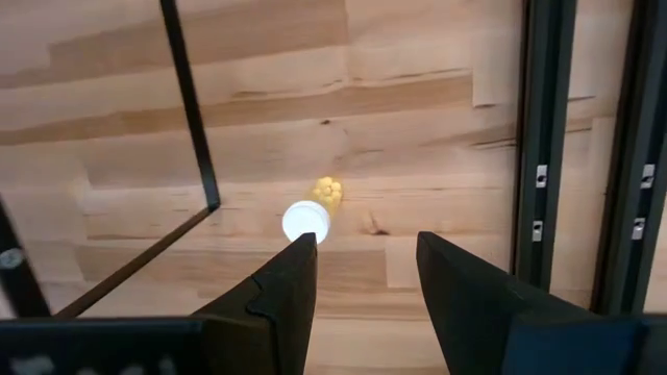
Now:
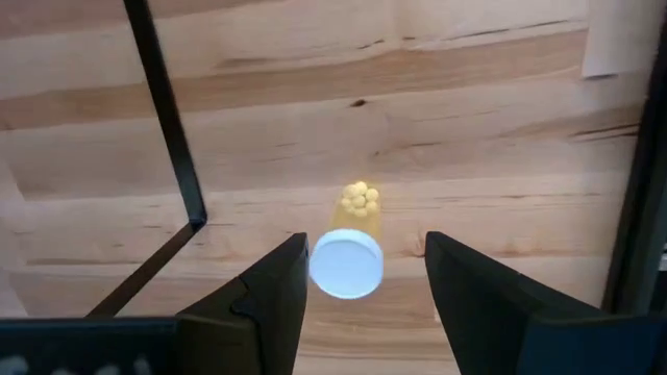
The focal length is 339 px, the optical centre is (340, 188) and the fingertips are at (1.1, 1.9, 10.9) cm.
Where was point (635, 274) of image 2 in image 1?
[521, 246]
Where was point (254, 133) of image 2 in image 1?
[255, 143]
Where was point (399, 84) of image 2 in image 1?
[352, 110]
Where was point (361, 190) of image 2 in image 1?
[328, 182]
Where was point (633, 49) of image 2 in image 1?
[503, 88]
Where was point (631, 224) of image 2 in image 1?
[515, 210]
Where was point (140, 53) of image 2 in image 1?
[180, 87]
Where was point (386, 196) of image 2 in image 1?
[345, 188]
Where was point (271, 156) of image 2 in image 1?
[266, 159]
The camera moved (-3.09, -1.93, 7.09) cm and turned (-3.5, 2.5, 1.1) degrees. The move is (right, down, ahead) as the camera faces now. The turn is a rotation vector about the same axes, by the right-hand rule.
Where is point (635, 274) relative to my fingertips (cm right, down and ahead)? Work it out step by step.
Match in image 1: (521, 246)
Lens distortion: small
With the camera's turn undone = (521, 246) rotated by (3.5, -2.5, -1.1) degrees = (502, 221)
Parallax in x = 502 - 635 = -133 px
Pixels from centre = 502 - 340 = 162 px
Depth = (focal length * move right - pixels from centre * move ahead) / parallax = (339 * (-3.09) - 162 * 7.09) / (-133) = (-1047.51 - 1148.58) / (-133) = -2196.09 / (-133) = 16.5 cm
Right of the camera ~ 14.5 cm
Down from the camera ~ 4.3 cm
Offset = (right, down, depth) - fingertips = (14.5, 4.3, 16.5) - (1.1, 1.9, 10.9) = (13.4, 2.4, 5.6) cm
Between the fingers? no
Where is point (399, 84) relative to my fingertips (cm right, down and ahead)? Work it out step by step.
Match in image 1: (352, 110)
Lens distortion: small
With the camera's turn undone = (352, 110) rotated by (3.5, -2.5, -1.1) degrees = (336, 88)
Parallax in x = 336 - 399 = -63 px
Pixels from centre = 336 - 340 = -4 px
Depth = (focal length * move right - pixels from centre * move ahead) / parallax = (339 * (-3.09) - (-4) * 7.09) / (-63) = (-1047.51 - (-28.36)) / (-63) = -1019.15 / (-63) = 16.2 cm
Right of the camera = (x - centre x) * depth / focal length = (399 - 340) * 16.2 / 339 = 2.8 cm
Down from the camera = (y - centre y) * depth / focal length = (84 - 188) * 16.2 / 339 = -5.0 cm
Offset = (right, down, depth) - fingertips = (2.8, -5.0, 16.2) - (1.1, 1.9, 10.9) = (1.7, -6.9, 5.3) cm
Between the fingers? no
